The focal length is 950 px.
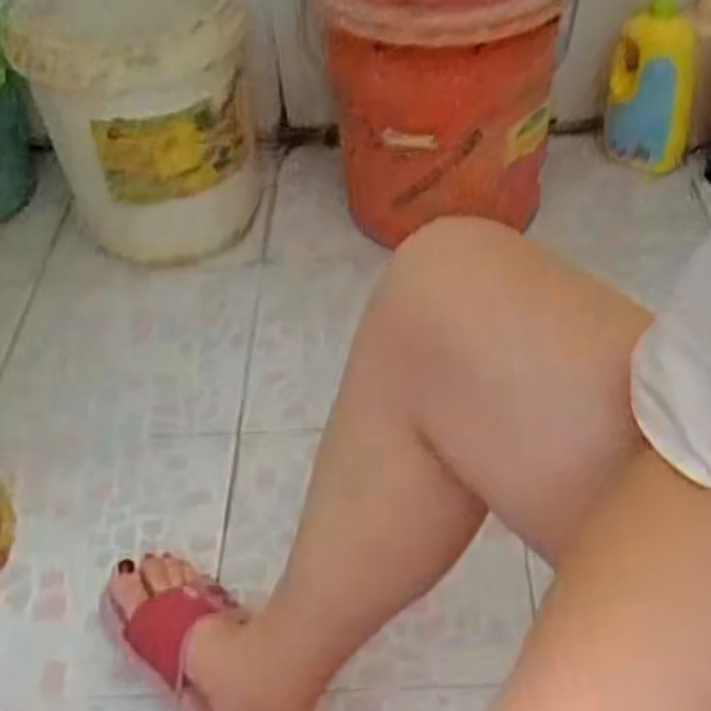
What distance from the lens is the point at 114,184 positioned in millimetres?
1192

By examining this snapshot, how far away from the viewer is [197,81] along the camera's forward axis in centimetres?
105.8

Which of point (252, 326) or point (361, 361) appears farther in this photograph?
point (252, 326)

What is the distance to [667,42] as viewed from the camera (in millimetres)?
1178

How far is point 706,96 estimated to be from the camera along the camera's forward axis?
4.158 feet

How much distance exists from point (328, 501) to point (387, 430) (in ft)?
0.254

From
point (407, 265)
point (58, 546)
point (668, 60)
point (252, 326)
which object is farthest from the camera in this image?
point (668, 60)

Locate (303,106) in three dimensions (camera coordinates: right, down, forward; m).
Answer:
(-0.066, -0.317, 1.203)

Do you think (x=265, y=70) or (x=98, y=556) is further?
(x=265, y=70)

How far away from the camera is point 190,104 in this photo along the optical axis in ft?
3.603

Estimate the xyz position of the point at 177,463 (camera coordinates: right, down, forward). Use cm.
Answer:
(-18.0, 11.0, 97.8)

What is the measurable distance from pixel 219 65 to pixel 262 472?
1.447ft

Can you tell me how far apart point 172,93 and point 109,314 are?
0.261 metres

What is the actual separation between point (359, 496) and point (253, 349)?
1.681ft

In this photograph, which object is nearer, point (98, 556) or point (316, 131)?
point (98, 556)

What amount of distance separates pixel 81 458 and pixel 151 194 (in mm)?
423

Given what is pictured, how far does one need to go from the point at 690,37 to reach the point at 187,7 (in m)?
0.691

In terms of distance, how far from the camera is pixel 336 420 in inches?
21.59

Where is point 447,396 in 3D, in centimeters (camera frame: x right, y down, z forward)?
(5.0, 2.2, 51.4)

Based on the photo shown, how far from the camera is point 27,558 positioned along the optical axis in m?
0.915

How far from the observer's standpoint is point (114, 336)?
1.086 metres

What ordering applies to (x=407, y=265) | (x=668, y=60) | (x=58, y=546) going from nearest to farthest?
(x=407, y=265) < (x=58, y=546) < (x=668, y=60)

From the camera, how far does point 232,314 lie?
3.610 ft
